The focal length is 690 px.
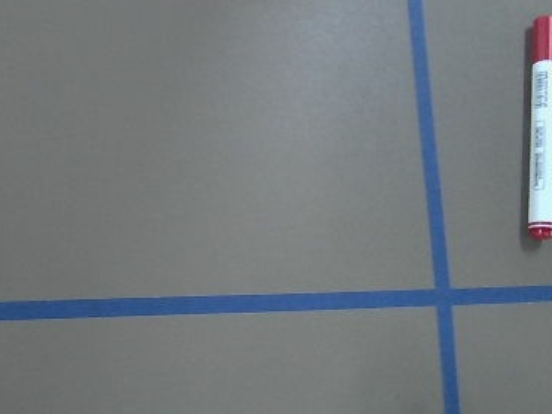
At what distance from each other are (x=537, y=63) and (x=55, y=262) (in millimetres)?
324

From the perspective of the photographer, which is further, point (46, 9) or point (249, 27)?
point (249, 27)

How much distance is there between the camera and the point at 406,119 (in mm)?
439

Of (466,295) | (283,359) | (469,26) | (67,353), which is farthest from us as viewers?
(469,26)

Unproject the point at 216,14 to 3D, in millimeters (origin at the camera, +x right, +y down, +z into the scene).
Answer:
(-36, -115, 421)

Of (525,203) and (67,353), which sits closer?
(67,353)

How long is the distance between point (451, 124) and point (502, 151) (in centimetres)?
3.7

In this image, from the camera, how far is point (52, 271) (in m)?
0.365

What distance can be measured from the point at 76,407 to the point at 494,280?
0.259 meters

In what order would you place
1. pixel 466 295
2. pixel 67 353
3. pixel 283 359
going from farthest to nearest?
pixel 466 295
pixel 283 359
pixel 67 353

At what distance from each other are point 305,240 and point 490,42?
18.4 cm

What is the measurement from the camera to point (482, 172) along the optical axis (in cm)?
44.5

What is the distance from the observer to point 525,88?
46.6cm

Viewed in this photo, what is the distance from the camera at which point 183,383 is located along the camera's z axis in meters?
0.370

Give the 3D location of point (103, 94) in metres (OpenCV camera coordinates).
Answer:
(-0.098, -0.064, 0.393)

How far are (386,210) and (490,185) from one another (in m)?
0.072

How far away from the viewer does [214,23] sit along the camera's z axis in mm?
420

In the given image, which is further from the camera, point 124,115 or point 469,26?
point 469,26

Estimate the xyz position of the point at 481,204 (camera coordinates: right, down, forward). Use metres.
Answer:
(0.127, -0.001, 0.440)

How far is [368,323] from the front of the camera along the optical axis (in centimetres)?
40.4

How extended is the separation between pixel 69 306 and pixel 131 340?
0.126 feet

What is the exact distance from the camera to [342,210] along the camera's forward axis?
1.363ft

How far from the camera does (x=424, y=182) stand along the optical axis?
433 millimetres
